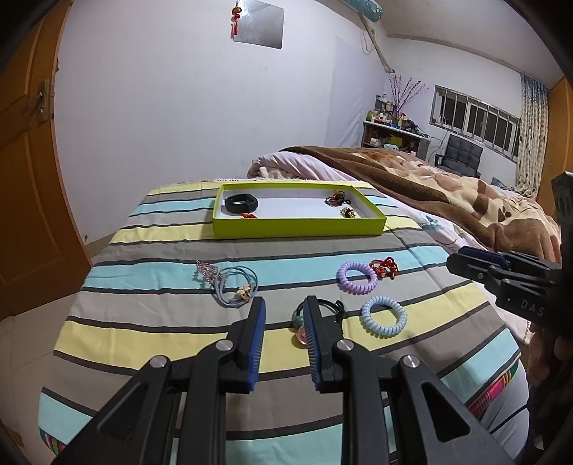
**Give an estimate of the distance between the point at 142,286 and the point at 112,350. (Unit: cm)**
9.1 centimetres or so.

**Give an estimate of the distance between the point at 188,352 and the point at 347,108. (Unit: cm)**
236.0 centimetres or so.

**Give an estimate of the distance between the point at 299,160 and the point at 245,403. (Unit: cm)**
74.9 centimetres or so.

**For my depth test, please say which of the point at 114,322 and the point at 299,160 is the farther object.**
Farther: the point at 299,160

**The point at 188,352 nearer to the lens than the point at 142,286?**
yes

